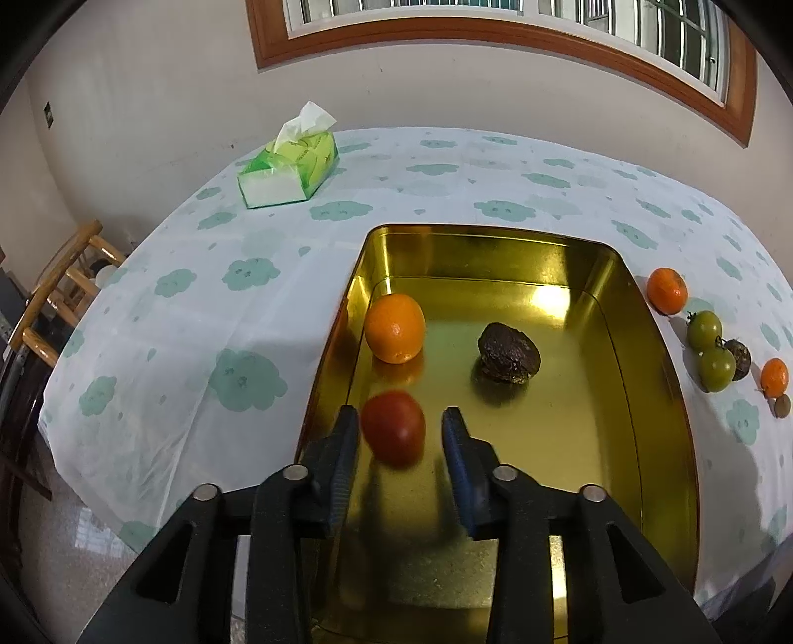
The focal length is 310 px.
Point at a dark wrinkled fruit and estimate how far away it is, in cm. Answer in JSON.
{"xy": [508, 353], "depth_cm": 15.0}
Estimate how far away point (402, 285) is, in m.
0.217
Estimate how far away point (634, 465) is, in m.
0.124
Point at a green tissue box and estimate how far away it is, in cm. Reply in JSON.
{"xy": [290, 165], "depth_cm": 29.6}
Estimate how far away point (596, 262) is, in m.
0.180
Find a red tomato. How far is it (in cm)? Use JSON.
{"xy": [392, 428], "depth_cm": 13.0}
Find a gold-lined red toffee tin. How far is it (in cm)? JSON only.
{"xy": [659, 376], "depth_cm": 11.8}
